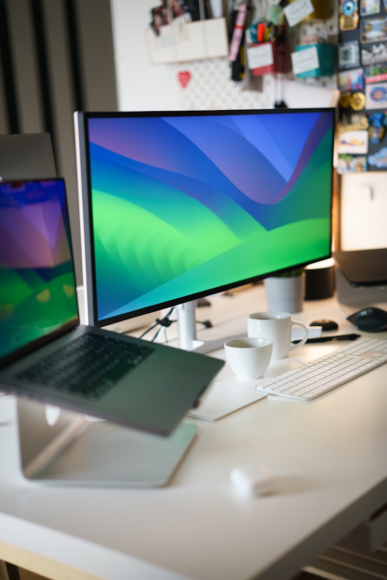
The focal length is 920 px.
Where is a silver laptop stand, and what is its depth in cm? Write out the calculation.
Pixel: (96, 450)
Opposite edges: (19, 440), (179, 460)
Apparent size = √((179 - 19)² + (460 - 440)²) = 161 px
True size ≈ 23.1 cm
Distance = focal length · true size / apparent size = 920 · 23.1 / 161 = 132.0 cm
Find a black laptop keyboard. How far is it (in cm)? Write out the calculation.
Pixel: (87, 365)
Opposite edges: (19, 378), (154, 349)
Apparent size = √((154 - 19)² + (378 - 349)²) = 138 px
True size ≈ 19.3 cm
Distance = focal length · true size / apparent size = 920 · 19.3 / 138 = 128.7 cm
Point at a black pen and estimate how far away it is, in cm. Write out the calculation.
Pixel: (331, 338)
Opposite edges: (292, 341), (361, 335)
Apparent size = √((361 - 292)² + (341 - 335)²) = 69 px
True size ≈ 13.5 cm
Distance = focal length · true size / apparent size = 920 · 13.5 / 69 = 180.0 cm
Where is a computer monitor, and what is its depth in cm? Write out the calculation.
Pixel: (198, 204)
Opposite edges: (83, 242), (332, 159)
Apparent size = √((332 - 83)² + (242 - 159)²) = 262 px
True size ≈ 47.5 cm
Distance = focal length · true size / apparent size = 920 · 47.5 / 262 = 166.8 cm
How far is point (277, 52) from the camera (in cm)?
236.3
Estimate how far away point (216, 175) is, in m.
1.71
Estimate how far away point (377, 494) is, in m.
1.25
